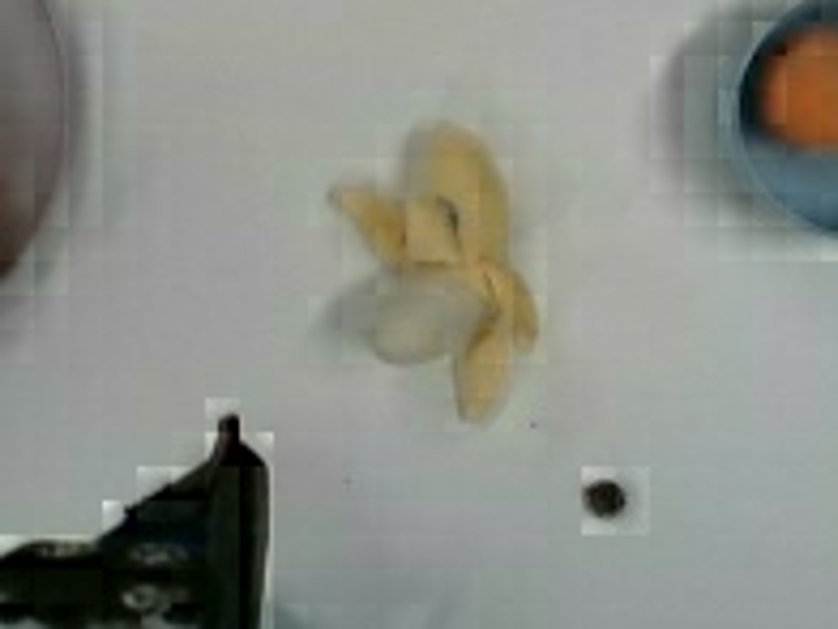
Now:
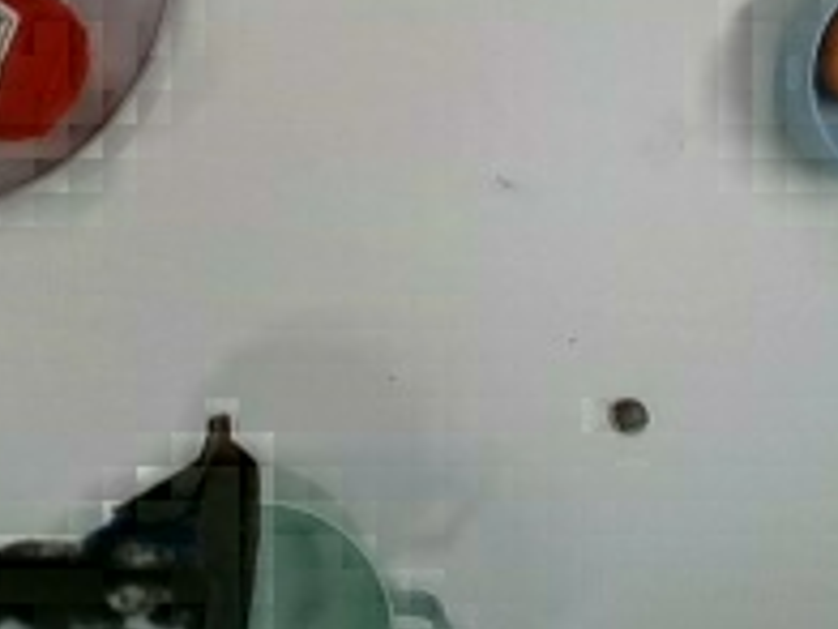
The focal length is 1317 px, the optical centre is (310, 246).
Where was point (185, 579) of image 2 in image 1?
on the gripper
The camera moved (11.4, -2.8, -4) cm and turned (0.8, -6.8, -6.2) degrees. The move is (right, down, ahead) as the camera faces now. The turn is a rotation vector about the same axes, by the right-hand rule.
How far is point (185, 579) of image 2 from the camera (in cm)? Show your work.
In image 1: it moves with the camera, so can't triangulate
Depth ≈ 11.7 cm
